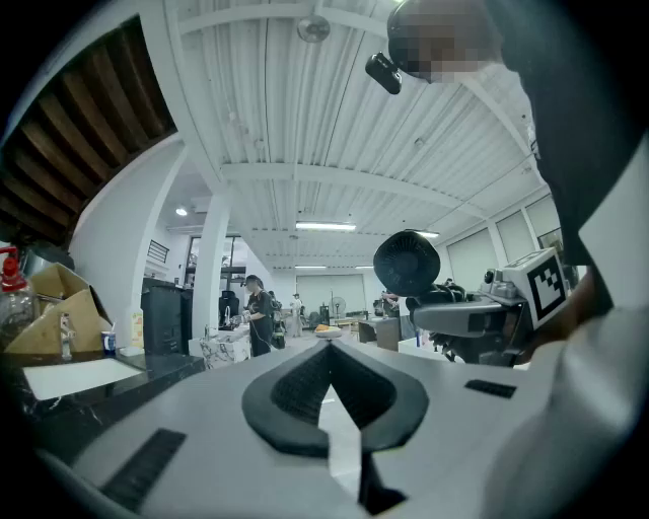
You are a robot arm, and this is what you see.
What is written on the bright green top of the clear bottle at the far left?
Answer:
The bottle's top is red, not green.
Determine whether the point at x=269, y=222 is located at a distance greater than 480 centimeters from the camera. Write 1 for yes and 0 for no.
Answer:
0
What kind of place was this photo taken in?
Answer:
It was taken indoors, in a large open workspace with a high white ribbed ceiling.
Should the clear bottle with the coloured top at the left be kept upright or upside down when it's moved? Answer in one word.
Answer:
Upright
